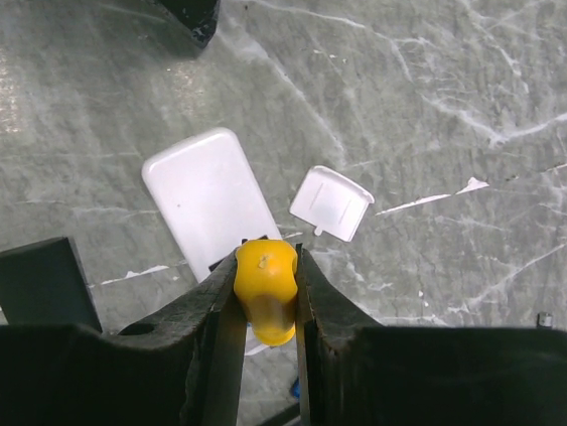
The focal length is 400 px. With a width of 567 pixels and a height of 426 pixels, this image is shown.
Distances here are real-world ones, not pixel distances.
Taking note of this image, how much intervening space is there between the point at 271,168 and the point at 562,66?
0.25 meters

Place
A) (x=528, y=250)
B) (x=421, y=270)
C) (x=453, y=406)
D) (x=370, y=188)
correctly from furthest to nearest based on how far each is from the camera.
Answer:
(x=528, y=250) → (x=421, y=270) → (x=370, y=188) → (x=453, y=406)

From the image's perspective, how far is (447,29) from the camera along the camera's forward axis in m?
0.27

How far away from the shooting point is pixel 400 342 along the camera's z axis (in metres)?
0.03

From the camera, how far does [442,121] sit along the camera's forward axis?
10.87 inches

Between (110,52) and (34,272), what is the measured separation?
0.388 ft

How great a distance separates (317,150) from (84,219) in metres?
0.14

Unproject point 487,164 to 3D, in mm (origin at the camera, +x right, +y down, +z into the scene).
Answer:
(154, -36, 296)

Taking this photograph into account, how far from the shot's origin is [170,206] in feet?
0.68

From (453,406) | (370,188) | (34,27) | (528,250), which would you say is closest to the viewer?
(453,406)

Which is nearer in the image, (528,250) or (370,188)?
(370,188)

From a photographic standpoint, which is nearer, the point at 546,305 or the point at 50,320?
the point at 50,320

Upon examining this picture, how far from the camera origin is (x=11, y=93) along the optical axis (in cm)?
19.1

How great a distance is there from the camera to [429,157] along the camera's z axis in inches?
10.91

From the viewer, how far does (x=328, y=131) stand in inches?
9.80

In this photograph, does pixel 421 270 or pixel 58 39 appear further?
pixel 421 270

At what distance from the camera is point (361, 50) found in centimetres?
24.7

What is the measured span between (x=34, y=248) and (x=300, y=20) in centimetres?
19.1

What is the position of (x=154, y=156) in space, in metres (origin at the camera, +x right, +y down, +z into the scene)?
(-0.066, -0.029, 0.203)

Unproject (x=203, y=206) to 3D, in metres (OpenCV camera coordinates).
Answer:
(-0.043, -0.003, 0.213)

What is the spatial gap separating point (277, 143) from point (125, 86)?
0.09 m

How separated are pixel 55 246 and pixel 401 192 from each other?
8.39 inches

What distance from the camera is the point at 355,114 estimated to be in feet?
0.83
